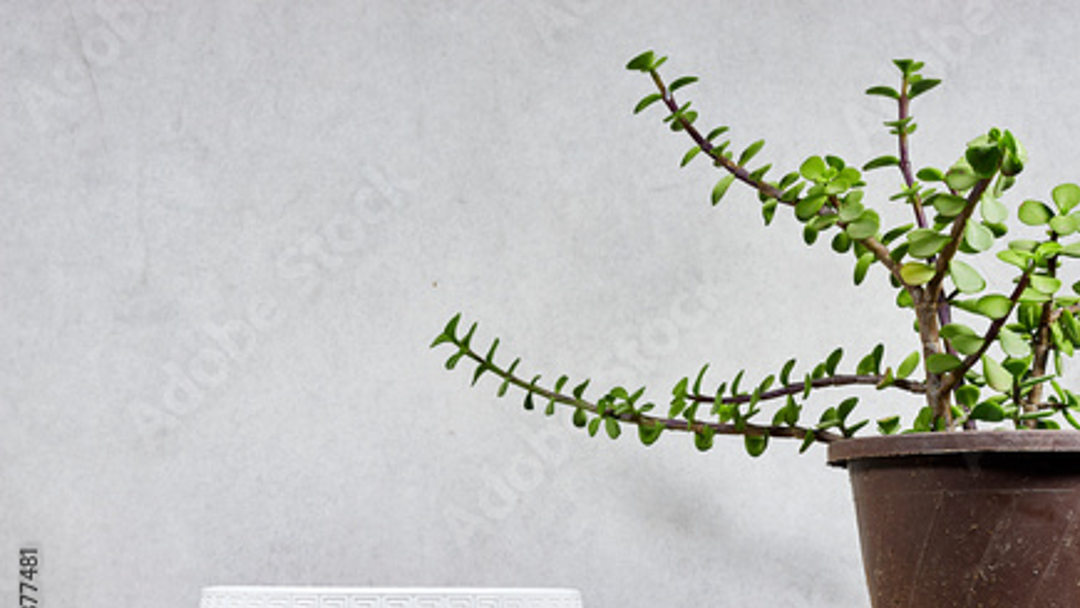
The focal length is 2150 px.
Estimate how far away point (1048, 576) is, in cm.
128.6
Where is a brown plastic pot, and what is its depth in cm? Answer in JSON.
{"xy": [1014, 589], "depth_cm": 128.9}
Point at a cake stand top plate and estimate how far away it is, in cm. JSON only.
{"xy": [388, 606], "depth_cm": 128.8}
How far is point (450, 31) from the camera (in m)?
1.619
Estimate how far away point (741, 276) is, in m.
1.611
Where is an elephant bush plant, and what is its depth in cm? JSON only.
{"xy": [924, 271], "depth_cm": 132.7}
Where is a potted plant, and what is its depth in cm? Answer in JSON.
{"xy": [947, 485], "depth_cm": 130.0}
